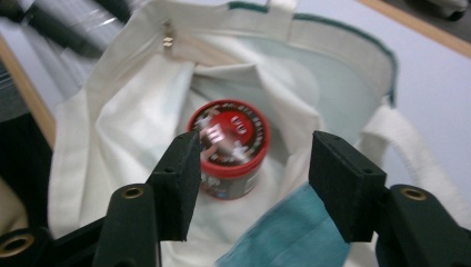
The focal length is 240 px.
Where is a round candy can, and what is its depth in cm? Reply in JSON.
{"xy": [229, 122], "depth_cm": 18.7}
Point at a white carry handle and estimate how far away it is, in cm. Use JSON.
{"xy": [390, 130], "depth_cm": 12.3}
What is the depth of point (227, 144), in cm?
17.7
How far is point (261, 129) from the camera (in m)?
0.19
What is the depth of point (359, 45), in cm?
18.9
